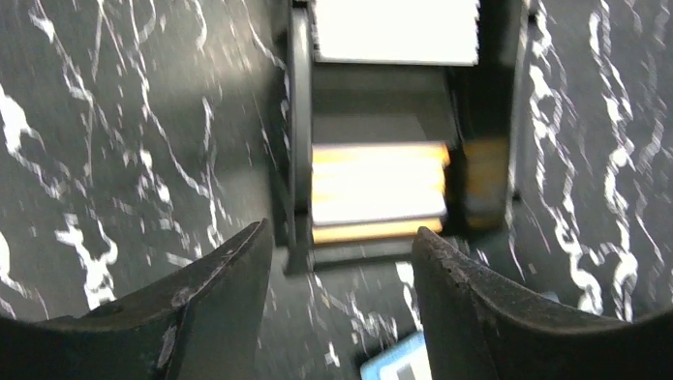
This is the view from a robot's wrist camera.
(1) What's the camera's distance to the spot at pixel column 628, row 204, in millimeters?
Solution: 337 millimeters
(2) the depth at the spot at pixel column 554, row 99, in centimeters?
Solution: 29.7 centimeters
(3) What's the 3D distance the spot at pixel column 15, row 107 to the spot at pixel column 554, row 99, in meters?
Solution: 0.338 meters
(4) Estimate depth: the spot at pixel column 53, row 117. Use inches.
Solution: 9.0 inches
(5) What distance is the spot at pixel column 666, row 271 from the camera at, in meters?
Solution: 0.365 meters
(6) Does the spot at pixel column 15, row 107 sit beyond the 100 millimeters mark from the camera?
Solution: Yes
